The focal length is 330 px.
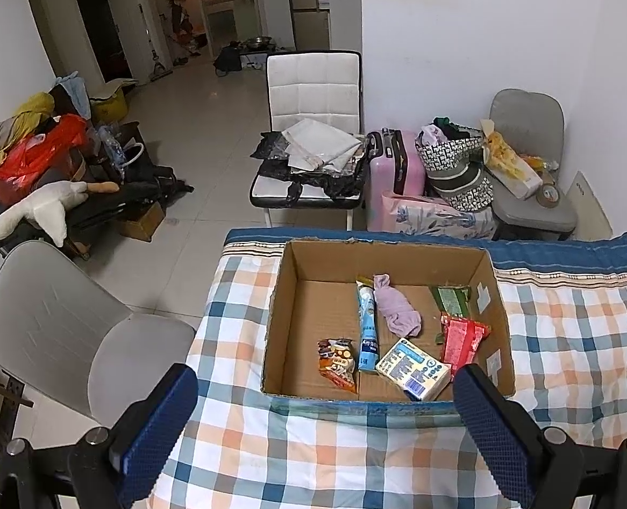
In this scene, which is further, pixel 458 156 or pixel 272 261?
pixel 458 156

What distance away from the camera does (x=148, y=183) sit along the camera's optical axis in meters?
1.700

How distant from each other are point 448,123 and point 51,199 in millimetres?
1760

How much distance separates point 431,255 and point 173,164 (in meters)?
2.220

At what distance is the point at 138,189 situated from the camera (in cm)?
165.0

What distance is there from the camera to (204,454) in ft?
1.352

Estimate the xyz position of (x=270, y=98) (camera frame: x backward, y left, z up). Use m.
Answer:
(-1.333, 0.194, 0.691)

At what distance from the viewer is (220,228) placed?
1.759 meters

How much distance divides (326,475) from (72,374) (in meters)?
0.833

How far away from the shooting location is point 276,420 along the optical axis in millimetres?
441

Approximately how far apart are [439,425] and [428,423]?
18 mm

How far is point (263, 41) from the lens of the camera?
3.198 meters

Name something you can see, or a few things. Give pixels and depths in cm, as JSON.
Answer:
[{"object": "light blue tube", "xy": [368, 329], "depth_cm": 50.7}, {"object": "tissue pack", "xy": [419, 370], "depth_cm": 42.2}, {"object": "orange snack bag", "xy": [337, 359], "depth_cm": 45.0}, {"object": "pink suitcase", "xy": [396, 169], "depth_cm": 123.1}, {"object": "grey chair", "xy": [67, 335], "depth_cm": 75.5}, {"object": "green packet", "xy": [449, 300], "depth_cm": 50.7}]

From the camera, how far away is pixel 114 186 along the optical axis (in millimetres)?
1514

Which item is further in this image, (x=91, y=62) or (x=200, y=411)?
(x=91, y=62)

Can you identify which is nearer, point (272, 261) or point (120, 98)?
point (272, 261)

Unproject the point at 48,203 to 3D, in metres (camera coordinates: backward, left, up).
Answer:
(-1.082, 1.159, 0.237)

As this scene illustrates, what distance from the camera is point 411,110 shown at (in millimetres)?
1311
